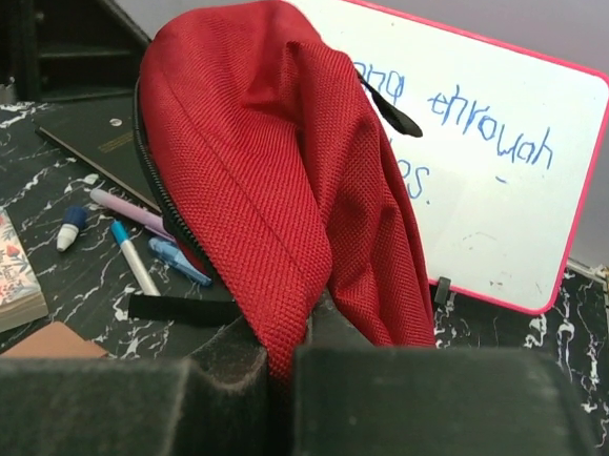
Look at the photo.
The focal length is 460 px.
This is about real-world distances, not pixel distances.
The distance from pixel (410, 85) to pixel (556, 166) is 19.7 centimetres.
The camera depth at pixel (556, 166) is 52.3 centimetres.
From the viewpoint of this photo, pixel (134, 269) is 48.1 centimetres away.
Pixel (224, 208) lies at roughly 10.3 centimetres from the camera.
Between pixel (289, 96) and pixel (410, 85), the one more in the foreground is pixel (289, 96).
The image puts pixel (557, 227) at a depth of 52.1 centimetres.
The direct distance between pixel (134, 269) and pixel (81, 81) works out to 27.5 centimetres.
